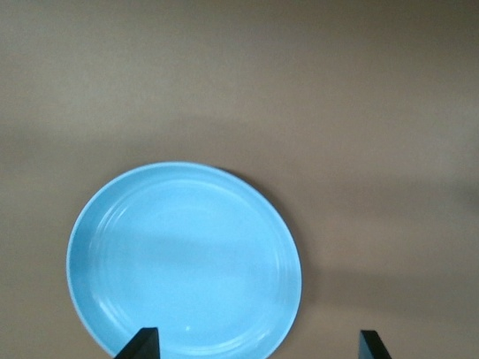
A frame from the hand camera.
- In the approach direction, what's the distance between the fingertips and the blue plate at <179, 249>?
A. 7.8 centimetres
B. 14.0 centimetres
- B
